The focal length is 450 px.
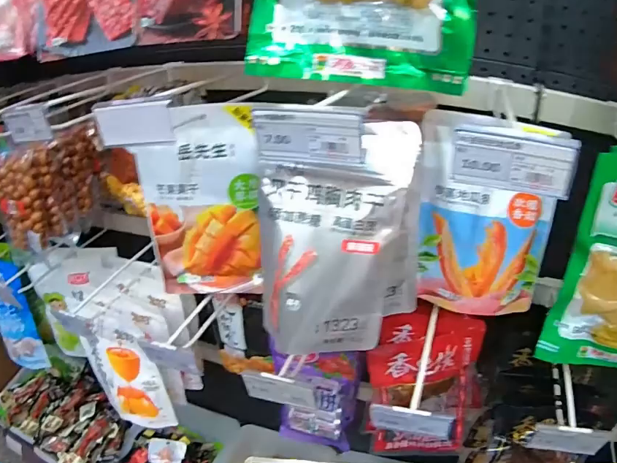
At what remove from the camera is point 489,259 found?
471mm

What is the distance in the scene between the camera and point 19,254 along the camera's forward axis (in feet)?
1.92

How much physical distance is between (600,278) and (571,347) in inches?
3.63

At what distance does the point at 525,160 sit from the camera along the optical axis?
0.26 metres

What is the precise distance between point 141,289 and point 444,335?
477mm

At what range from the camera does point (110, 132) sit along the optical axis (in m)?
0.37

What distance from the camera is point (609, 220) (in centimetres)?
32.6

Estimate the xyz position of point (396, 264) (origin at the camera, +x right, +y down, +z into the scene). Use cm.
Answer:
(8.1, 3.0, 40.7)

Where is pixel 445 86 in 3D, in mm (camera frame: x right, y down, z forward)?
(110, -121, 347)

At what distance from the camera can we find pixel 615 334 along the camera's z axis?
371mm

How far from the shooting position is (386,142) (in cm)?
38.0

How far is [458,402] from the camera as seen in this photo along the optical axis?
0.60 metres

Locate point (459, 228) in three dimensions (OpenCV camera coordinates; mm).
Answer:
(165, -4, 475)

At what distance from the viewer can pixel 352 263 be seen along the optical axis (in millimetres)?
371

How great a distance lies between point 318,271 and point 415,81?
0.585 ft
